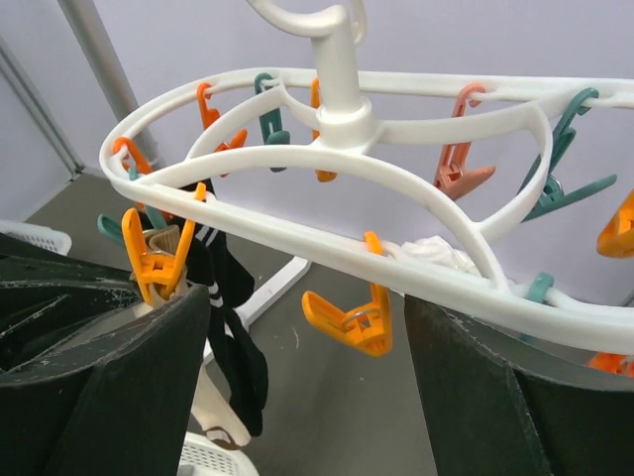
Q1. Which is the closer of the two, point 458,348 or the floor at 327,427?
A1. Point 458,348

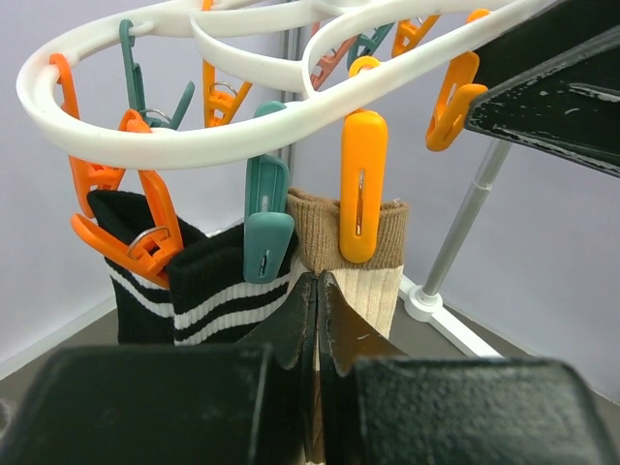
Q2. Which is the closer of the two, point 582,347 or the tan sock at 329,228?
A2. The tan sock at 329,228

